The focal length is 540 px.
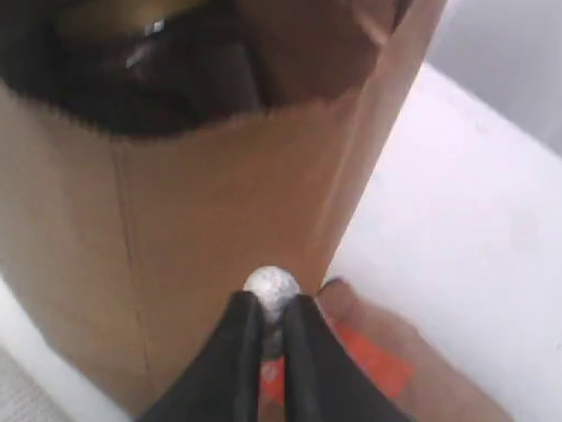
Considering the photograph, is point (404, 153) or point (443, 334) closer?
point (443, 334)

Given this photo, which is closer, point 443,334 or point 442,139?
point 443,334

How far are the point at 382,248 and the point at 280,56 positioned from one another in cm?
19.6

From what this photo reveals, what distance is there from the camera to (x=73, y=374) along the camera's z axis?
1.190 feet

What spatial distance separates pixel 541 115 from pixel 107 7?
0.51m

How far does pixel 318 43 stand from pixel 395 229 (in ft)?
0.70

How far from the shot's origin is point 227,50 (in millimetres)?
328

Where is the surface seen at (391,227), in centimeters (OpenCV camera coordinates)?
(9.5, 1.4, 46.0)

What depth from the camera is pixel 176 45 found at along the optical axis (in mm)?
311

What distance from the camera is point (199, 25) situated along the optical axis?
314mm

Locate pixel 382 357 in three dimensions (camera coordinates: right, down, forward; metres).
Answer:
(0.067, 0.096, 0.357)

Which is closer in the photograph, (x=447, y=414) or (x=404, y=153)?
(x=447, y=414)

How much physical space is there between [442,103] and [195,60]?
1.063ft

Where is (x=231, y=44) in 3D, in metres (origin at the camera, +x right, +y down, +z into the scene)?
(-0.030, -0.102, 0.328)

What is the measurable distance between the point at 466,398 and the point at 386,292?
10.8 cm

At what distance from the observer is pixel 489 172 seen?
51.1 cm

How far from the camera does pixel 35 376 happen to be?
1.160ft

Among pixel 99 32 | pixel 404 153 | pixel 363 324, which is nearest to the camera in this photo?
pixel 99 32

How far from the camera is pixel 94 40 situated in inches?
11.89

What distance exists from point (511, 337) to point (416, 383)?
4.81 inches

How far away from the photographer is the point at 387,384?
0.34 meters

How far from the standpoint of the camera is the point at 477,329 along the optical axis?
417 millimetres

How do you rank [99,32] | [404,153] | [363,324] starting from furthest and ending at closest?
[404,153] > [363,324] > [99,32]
